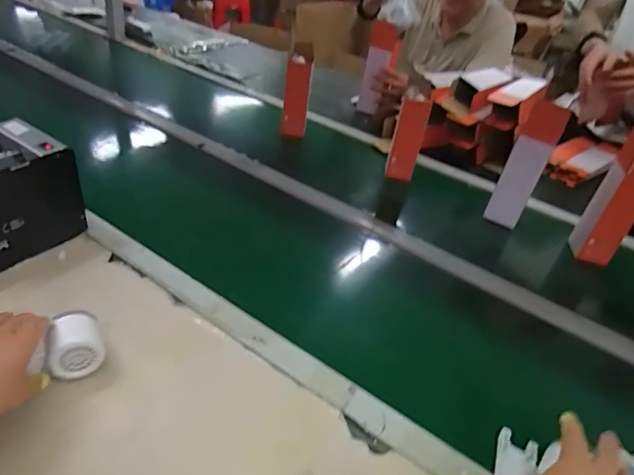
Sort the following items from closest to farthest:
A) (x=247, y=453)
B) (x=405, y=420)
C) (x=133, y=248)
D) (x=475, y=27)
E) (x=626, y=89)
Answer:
(x=247, y=453) < (x=405, y=420) < (x=133, y=248) < (x=626, y=89) < (x=475, y=27)

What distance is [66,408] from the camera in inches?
18.48

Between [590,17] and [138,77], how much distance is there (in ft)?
4.491

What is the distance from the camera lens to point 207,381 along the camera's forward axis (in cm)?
52.0

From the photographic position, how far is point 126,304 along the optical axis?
596mm

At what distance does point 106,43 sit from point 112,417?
1.314m

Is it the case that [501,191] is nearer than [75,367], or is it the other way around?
[75,367]

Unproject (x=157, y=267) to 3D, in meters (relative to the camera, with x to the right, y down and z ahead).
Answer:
(-0.225, 0.042, 0.651)

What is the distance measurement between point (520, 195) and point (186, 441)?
708 millimetres

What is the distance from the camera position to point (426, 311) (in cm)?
120.9

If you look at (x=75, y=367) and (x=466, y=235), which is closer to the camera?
(x=75, y=367)

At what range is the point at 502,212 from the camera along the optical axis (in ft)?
2.947

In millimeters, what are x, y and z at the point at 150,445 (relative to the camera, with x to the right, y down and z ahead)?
(-167, 208, 460)

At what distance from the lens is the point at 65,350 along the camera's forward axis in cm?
47.6

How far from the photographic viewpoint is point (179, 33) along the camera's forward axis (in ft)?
5.292

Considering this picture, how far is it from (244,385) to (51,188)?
369mm

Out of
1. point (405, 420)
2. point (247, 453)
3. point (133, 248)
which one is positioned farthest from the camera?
point (133, 248)

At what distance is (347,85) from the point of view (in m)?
1.364

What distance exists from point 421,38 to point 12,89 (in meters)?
1.229

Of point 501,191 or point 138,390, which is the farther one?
point 501,191

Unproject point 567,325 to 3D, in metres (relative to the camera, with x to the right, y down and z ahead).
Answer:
(0.380, 0.134, 0.726)

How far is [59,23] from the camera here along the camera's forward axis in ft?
4.859

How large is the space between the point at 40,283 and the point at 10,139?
0.654 ft
